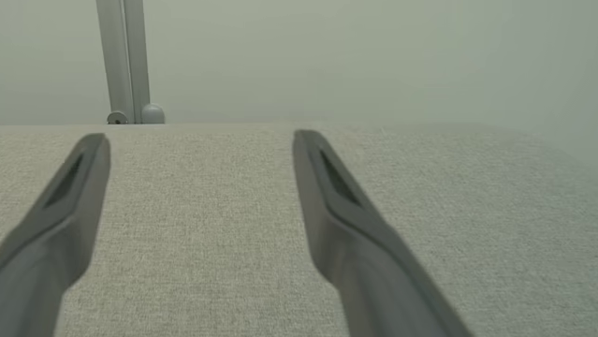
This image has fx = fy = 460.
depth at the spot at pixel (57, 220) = 8cm.
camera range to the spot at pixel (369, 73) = 79cm.
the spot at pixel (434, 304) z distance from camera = 8cm.
